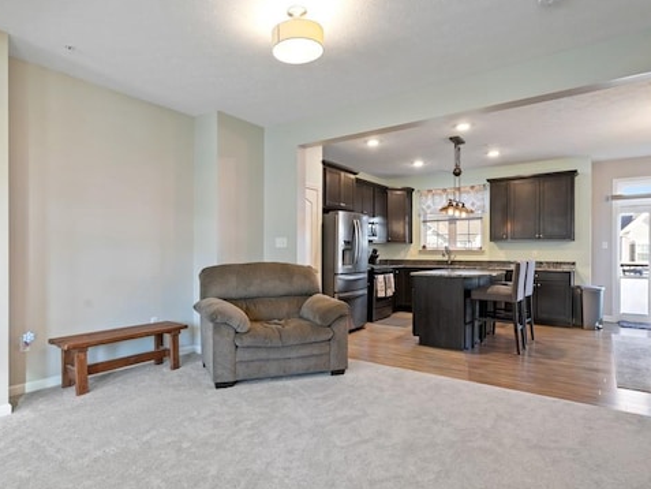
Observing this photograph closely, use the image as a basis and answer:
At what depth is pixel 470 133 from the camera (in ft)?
17.6

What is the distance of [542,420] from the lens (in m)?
2.82

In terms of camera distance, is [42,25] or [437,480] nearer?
[437,480]

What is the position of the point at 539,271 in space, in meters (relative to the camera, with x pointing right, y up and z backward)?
(3.27, -0.42, -6.72)

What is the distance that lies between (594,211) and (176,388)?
691 centimetres

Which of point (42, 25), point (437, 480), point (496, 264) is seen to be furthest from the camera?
point (496, 264)

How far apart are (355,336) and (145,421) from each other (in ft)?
10.9

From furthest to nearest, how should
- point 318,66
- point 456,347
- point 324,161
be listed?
point 324,161 > point 456,347 > point 318,66

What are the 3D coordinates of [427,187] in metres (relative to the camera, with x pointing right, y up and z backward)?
(1.92, 1.07, -8.19)

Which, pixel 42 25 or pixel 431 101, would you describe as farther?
pixel 431 101

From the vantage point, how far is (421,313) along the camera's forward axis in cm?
507

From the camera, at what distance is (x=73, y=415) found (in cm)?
263

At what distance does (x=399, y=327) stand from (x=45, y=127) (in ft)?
16.2

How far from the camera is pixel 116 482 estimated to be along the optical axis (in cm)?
189

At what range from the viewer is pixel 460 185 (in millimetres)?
7764

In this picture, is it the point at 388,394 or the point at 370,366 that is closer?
the point at 388,394

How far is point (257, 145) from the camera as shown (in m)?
4.89

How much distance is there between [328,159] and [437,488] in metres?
5.33

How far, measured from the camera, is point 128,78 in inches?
139

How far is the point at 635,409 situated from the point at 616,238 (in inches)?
188

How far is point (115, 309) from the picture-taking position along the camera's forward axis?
3.71 m

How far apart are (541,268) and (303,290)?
457 cm

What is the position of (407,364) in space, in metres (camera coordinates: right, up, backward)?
(0.79, -1.18, -4.16)
